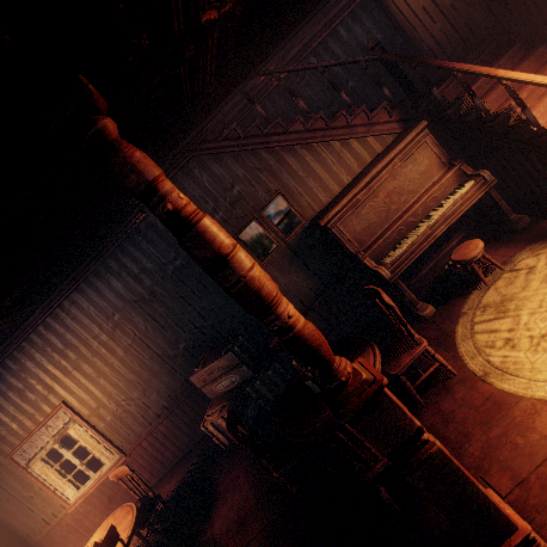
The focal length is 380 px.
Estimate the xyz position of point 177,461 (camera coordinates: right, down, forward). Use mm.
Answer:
(-1934, 3725, 7427)

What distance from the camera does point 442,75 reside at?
6404mm

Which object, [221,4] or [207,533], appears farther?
[207,533]

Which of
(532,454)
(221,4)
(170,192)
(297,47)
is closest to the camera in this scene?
(170,192)

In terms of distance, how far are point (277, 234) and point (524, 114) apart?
3.31 meters

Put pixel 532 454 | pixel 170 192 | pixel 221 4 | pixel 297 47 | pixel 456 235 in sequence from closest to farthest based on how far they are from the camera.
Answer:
1. pixel 170 192
2. pixel 221 4
3. pixel 532 454
4. pixel 456 235
5. pixel 297 47

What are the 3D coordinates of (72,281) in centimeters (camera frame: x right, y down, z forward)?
(-366, 13, 657)

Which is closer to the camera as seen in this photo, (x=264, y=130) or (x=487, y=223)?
(x=264, y=130)

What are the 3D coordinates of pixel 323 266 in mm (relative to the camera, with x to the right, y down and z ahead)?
(746, -112, 6123)

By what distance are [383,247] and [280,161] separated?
77.1 inches

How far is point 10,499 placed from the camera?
6.95 metres

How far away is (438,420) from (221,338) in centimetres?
424

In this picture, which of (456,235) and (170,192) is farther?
(456,235)

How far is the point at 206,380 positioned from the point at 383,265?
3.45 meters

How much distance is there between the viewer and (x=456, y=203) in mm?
5320

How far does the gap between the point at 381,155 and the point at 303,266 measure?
1961 mm

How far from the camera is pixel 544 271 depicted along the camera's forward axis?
453 centimetres

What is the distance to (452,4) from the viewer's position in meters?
5.95

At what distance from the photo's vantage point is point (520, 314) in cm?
429

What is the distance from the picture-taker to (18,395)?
671 centimetres

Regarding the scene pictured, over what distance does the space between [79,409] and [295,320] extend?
652 cm

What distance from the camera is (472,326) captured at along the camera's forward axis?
463cm

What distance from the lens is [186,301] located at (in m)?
7.07
